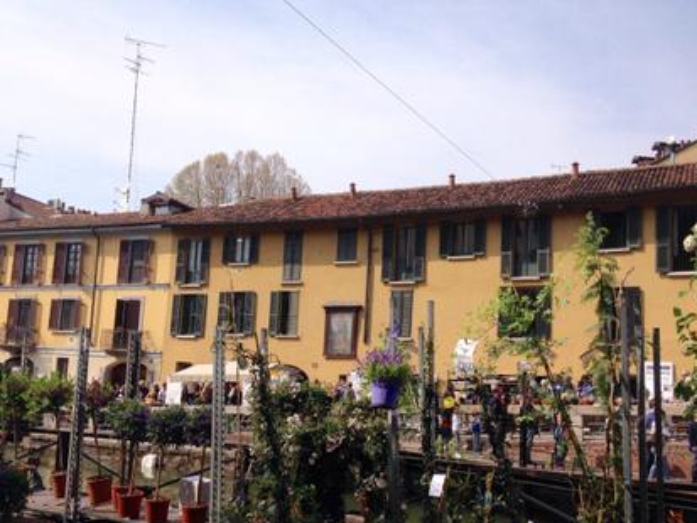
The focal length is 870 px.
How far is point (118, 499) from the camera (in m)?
10.289
